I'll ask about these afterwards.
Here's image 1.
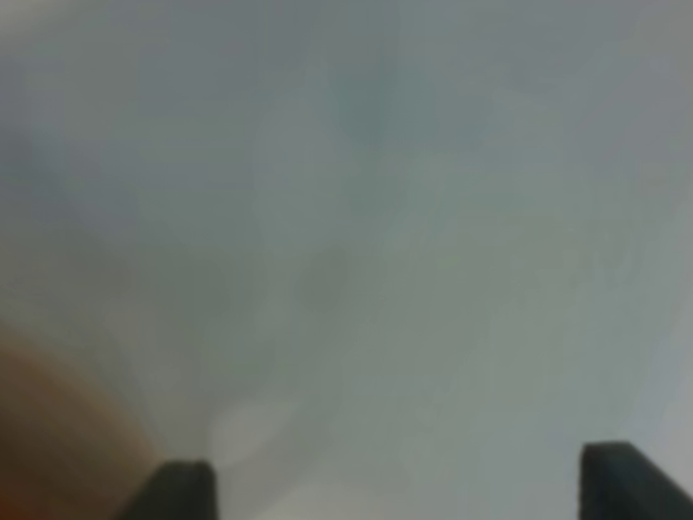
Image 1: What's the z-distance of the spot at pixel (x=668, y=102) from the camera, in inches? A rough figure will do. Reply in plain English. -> The spot at pixel (x=668, y=102) sits about 8 in away.
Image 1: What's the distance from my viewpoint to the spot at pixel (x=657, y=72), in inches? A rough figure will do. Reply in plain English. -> The spot at pixel (x=657, y=72) sits about 8 in away.
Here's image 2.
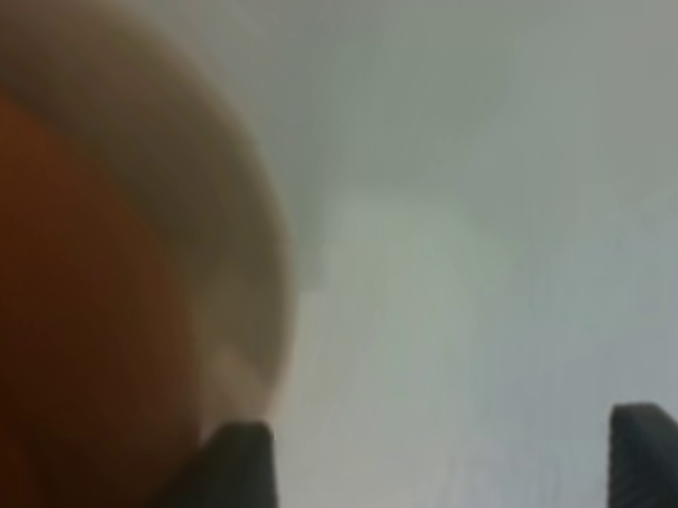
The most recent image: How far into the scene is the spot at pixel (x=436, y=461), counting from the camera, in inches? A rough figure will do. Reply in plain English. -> Approximately 7 in.
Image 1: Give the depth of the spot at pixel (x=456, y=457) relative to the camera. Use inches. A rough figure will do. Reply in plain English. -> 8 in.
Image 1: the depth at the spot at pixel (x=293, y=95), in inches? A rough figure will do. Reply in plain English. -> Its depth is about 7 in.
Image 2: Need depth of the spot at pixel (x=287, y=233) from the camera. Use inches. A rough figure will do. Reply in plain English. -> Somewhere near 6 in.
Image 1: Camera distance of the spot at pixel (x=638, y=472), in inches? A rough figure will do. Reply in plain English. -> Its depth is about 4 in.
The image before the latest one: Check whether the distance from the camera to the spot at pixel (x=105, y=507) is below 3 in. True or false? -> False.
